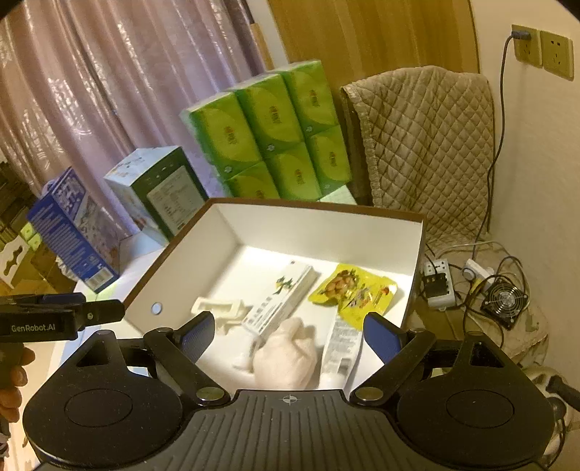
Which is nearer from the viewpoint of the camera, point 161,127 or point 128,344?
point 128,344

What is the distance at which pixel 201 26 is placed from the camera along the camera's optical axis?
907 millimetres

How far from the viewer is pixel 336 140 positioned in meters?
0.490

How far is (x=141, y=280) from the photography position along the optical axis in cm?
35.0

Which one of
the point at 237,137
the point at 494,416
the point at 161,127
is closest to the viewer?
the point at 494,416

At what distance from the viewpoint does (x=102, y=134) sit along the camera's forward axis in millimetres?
1161

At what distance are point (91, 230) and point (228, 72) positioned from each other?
40.38 inches

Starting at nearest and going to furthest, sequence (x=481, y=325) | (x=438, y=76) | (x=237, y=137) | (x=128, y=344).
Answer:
1. (x=128, y=344)
2. (x=237, y=137)
3. (x=438, y=76)
4. (x=481, y=325)

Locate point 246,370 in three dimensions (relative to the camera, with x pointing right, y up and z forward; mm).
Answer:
(-56, -157, 330)

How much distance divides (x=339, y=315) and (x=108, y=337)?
30.2cm

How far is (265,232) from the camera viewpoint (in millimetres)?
442

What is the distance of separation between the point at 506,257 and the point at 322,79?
2.274ft

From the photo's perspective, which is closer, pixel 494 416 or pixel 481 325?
pixel 494 416

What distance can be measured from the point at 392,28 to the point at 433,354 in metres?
0.641

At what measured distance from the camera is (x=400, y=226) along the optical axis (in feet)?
0.981

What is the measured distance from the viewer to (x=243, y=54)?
1016 mm

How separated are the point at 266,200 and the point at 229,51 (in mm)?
1079

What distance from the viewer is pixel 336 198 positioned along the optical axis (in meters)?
0.530

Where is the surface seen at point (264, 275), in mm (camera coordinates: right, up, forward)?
(-41, -41, 446)

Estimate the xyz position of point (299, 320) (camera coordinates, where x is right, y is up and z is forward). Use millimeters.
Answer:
(12, -85, 324)

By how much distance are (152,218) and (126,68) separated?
1.156 metres

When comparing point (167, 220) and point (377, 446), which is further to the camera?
point (167, 220)

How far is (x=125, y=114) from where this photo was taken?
3.634ft
